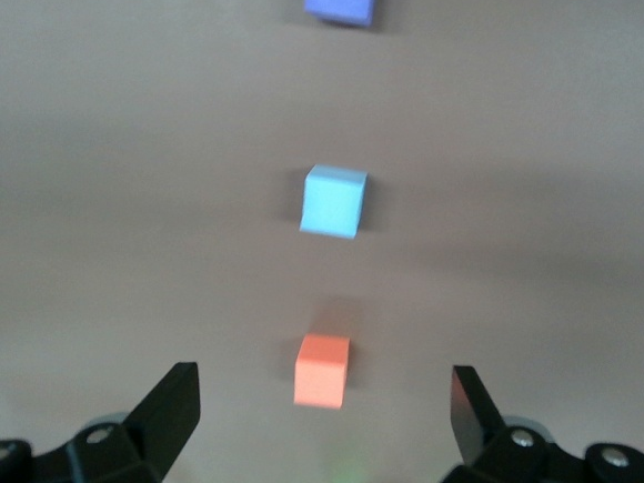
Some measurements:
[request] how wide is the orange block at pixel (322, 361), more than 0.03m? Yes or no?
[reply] yes
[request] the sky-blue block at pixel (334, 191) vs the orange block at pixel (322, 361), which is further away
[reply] orange block
